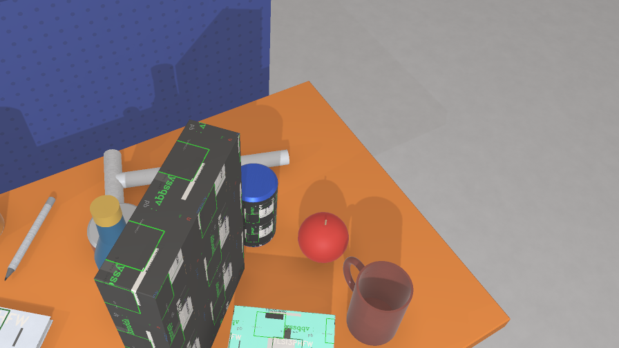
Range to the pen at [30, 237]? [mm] It's roughly 838 mm from the lens.
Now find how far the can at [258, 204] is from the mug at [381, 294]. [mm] Best guess: 212 mm.
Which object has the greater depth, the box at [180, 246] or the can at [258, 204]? The farther one is the can.
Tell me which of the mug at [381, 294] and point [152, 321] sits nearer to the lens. Point [152, 321], it seems.
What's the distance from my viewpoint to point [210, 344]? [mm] Roughly 755 mm.
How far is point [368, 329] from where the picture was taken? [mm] Somewhere near 748 mm.
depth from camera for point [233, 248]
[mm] Maybe 737 mm.
